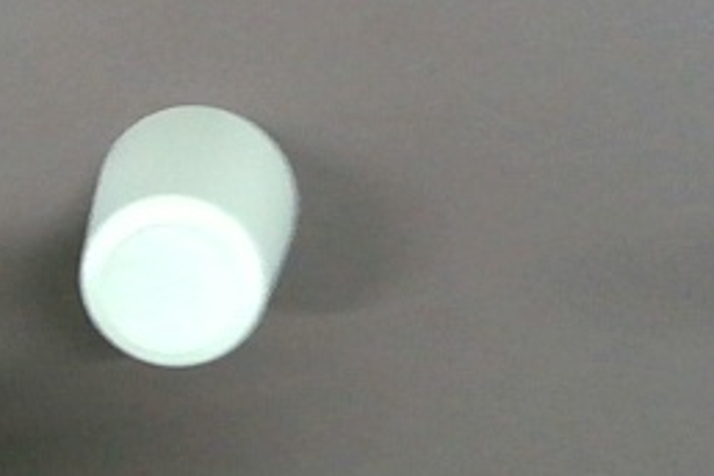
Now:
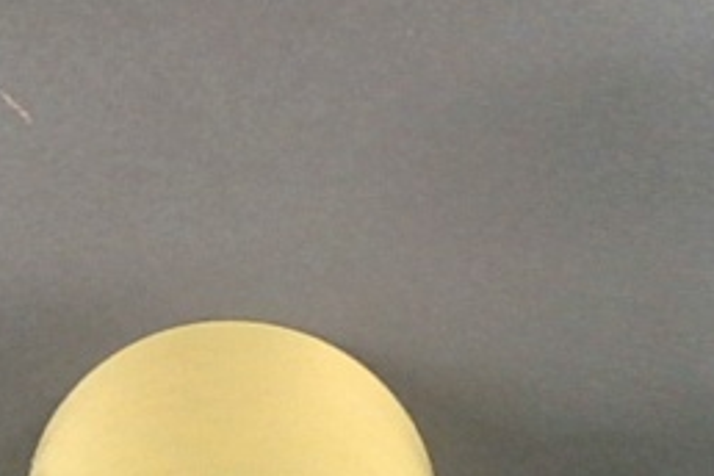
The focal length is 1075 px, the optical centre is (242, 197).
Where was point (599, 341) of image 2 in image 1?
out of view
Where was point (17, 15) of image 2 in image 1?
out of view
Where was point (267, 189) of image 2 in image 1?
out of view
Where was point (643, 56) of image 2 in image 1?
out of view
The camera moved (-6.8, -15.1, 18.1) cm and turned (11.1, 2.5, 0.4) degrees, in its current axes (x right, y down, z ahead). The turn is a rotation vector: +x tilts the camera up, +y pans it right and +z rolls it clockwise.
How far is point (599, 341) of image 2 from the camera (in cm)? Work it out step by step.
In image 1: out of view, so can't triangulate
Depth: about 19.2 cm
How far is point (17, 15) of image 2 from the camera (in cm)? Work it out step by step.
In image 1: out of view, so can't triangulate
Depth: about 18.4 cm
